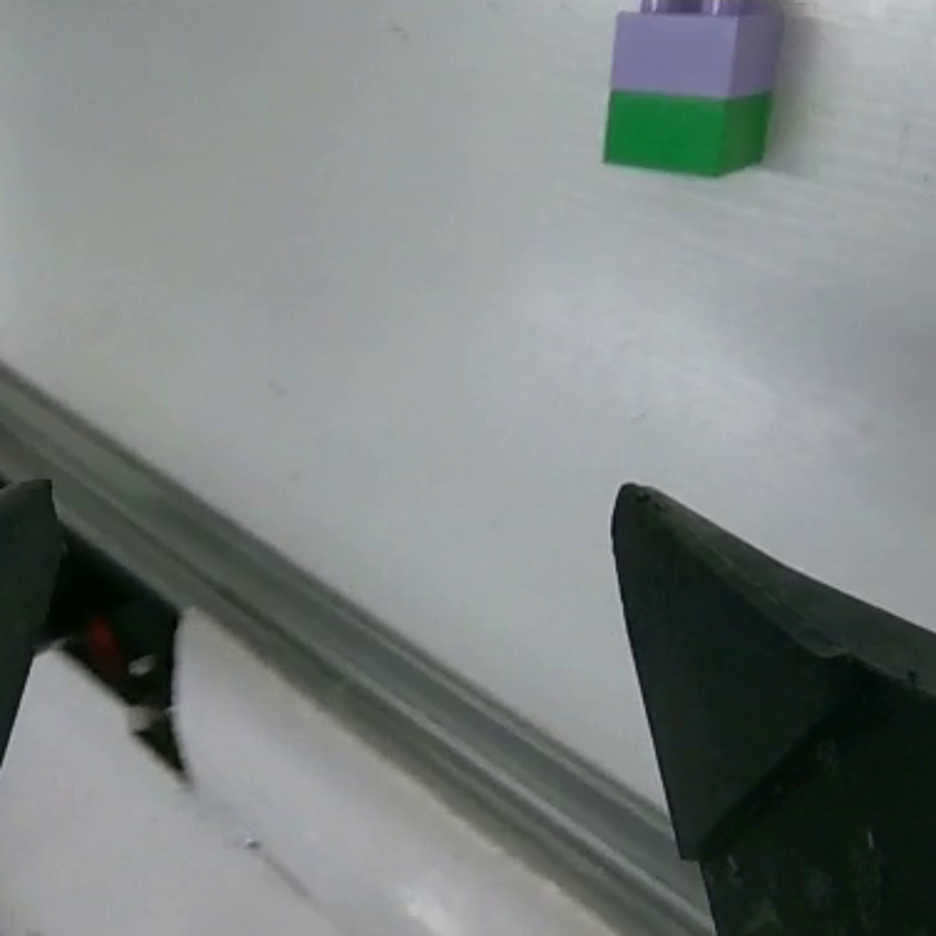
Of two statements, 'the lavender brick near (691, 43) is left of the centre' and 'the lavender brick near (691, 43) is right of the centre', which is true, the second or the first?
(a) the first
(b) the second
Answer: (b) the second
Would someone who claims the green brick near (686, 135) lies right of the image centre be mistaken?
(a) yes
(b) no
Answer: (b) no
